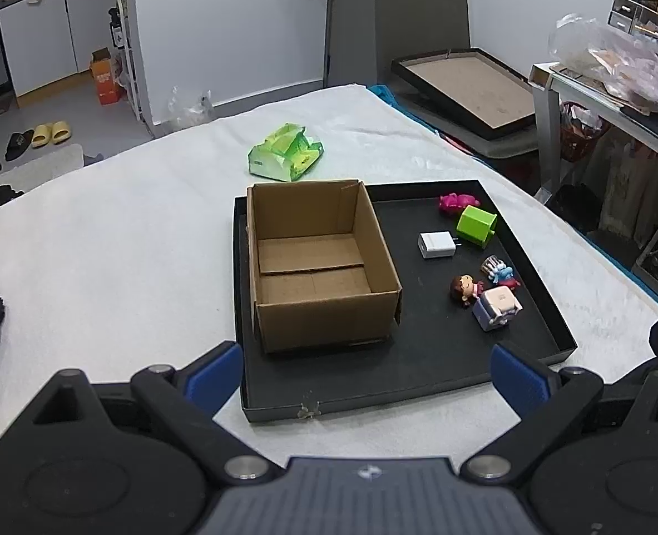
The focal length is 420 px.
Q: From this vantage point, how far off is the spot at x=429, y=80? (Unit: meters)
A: 0.954 m.
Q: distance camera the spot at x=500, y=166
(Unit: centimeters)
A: 84.1 cm.
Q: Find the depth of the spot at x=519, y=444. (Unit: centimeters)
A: 6.3 cm.
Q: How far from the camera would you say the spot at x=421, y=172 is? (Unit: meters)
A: 0.724 m.
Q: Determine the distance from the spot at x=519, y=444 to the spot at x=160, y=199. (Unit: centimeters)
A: 69.0 cm.
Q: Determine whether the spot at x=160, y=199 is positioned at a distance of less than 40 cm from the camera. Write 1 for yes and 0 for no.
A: 0
